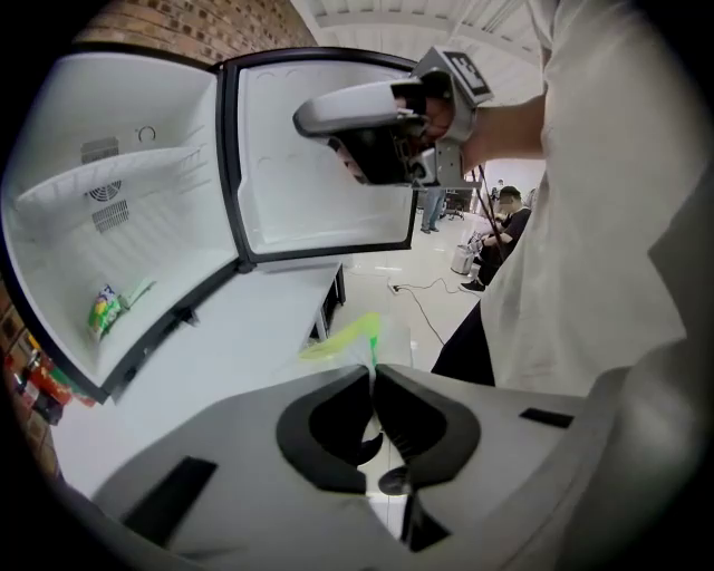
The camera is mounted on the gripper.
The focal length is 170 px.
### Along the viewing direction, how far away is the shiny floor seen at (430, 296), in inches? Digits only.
60.3

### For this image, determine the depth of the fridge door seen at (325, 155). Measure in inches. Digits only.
10.6

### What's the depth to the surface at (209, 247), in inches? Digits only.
12.8

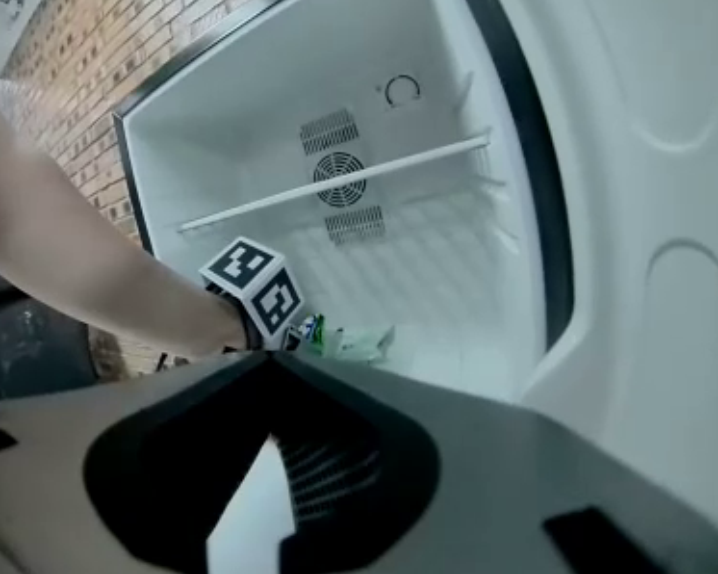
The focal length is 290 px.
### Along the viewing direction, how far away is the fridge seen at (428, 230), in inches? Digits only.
15.7

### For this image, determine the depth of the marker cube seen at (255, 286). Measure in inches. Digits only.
9.1

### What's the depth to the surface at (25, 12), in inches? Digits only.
15.1

